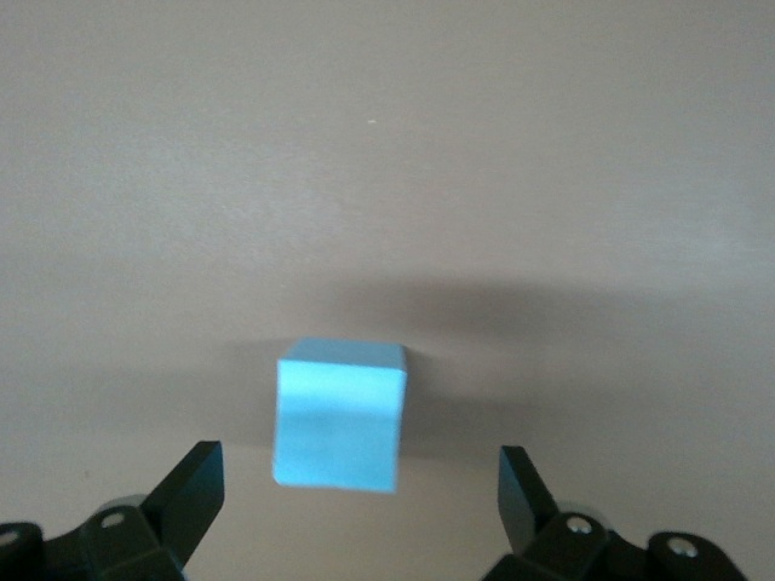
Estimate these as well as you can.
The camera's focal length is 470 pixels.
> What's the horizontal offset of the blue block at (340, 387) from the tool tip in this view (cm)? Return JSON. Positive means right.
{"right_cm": -1.3}
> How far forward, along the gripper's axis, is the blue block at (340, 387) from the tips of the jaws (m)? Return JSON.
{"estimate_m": 0.052}
